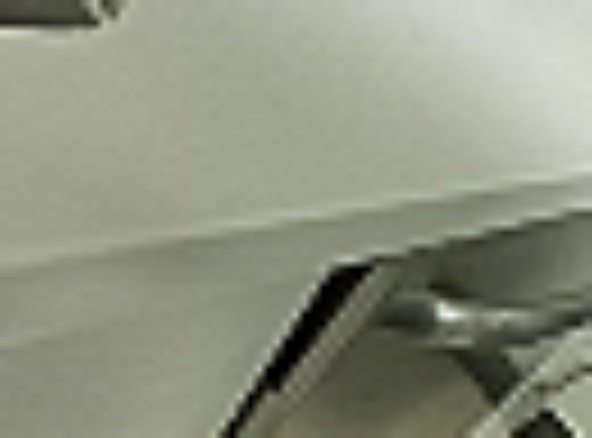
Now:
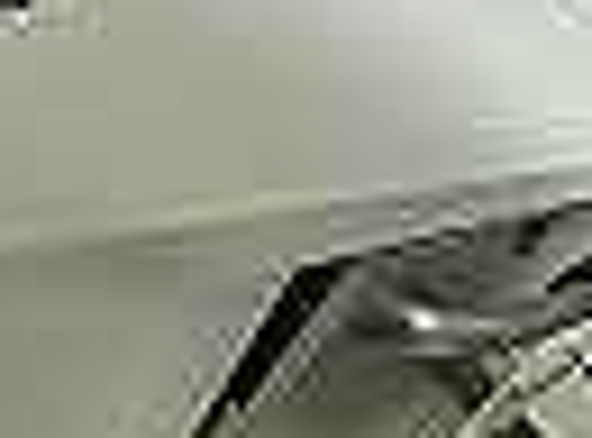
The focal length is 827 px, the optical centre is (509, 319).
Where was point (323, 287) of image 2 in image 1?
[351, 281]
